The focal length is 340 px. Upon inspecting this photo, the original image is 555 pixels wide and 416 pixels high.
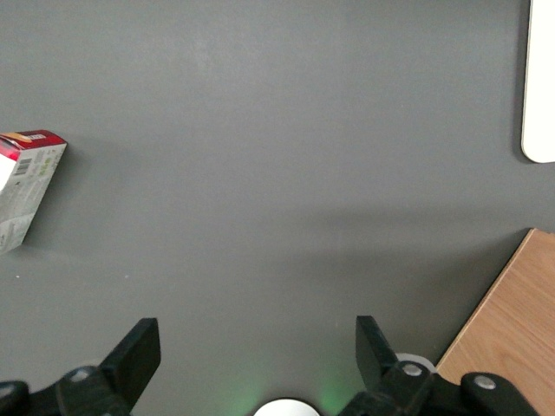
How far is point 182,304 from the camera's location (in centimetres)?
61.3

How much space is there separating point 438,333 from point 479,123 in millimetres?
370

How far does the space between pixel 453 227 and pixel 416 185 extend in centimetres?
9.8

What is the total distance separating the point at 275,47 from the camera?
1.616ft

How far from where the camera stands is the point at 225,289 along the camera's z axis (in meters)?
0.601

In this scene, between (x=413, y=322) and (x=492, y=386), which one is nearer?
(x=492, y=386)

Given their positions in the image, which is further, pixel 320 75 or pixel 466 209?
pixel 466 209

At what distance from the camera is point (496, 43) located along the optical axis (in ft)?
1.586

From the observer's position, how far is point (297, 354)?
0.631 m

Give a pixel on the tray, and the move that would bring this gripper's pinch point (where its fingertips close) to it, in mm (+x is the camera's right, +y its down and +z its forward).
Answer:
(539, 87), offset (396, -237, 331)

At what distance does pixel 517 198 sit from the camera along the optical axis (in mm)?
540

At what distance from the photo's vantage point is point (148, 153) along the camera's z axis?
541 millimetres

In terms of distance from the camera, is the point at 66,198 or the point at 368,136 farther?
the point at 66,198

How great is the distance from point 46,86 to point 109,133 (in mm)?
116

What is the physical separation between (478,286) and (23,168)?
0.745 metres

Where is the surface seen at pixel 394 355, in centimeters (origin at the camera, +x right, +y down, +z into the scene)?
(3.9, 4.9, 11.4)

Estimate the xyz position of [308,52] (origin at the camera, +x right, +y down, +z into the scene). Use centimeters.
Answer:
(4.2, -23.6, 49.3)

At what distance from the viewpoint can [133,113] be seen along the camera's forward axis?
525mm
